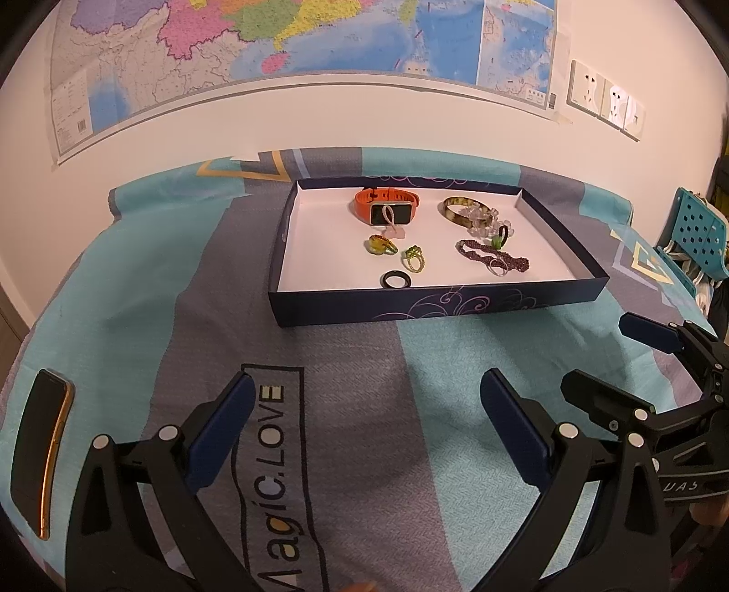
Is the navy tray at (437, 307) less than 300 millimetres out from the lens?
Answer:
Yep
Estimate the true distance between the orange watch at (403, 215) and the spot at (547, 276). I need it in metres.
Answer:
0.159 metres
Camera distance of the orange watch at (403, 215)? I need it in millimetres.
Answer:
269 millimetres
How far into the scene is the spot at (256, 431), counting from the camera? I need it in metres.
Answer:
0.130 metres
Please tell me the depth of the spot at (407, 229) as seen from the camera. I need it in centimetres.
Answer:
27.4 centimetres
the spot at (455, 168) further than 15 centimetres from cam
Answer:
Yep
